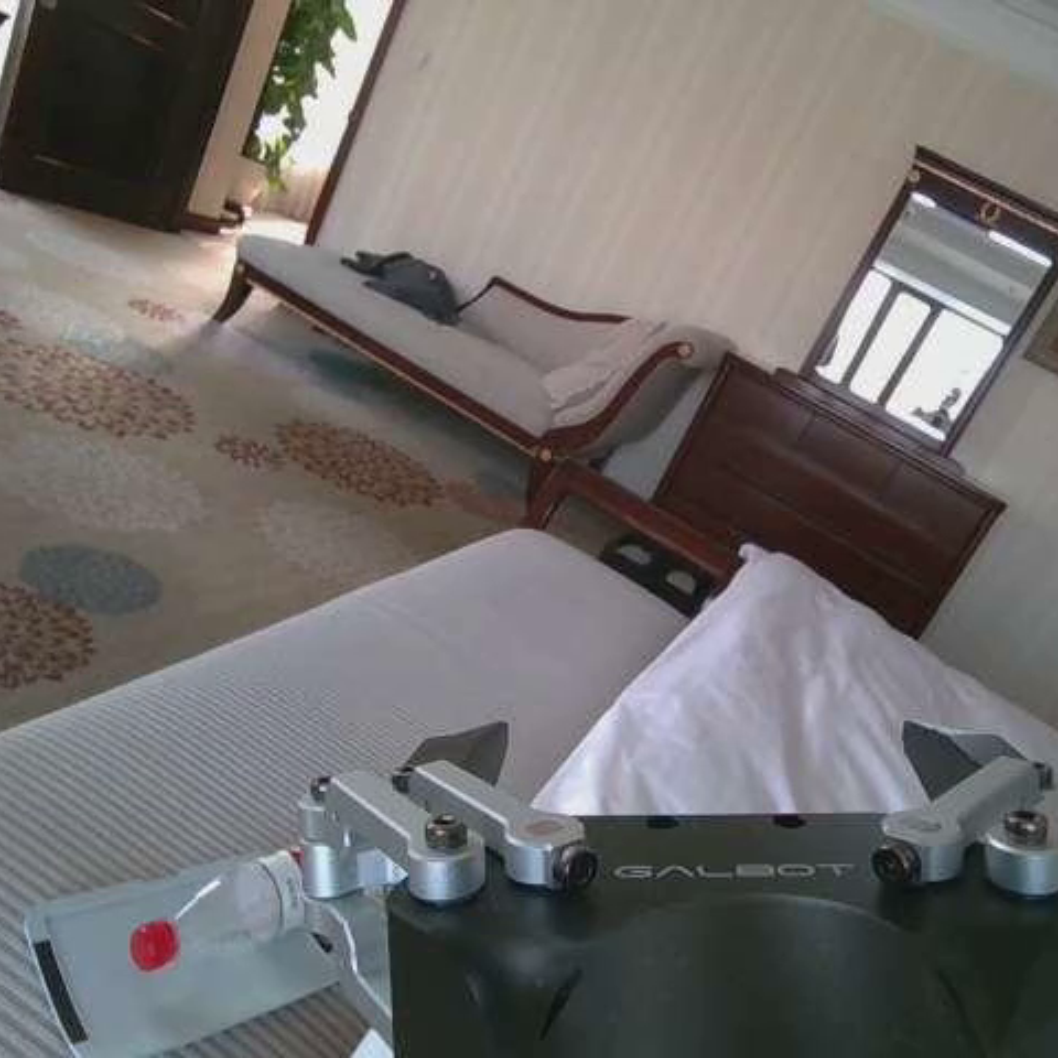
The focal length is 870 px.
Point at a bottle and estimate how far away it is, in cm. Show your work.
Pixel: (247, 904)
Edge pixels: (203, 889), (233, 950)
Size in the image = sqrt((233 - 203)^2 + (950 - 889)^2) = 68 px
Physical size ≈ 5.3 cm
Distance from the camera = focal length * physical size / size in the image = 870 * 5.3 / 68 = 67.8 cm
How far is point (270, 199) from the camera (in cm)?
516.1
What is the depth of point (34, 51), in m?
3.454
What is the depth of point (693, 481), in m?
3.387
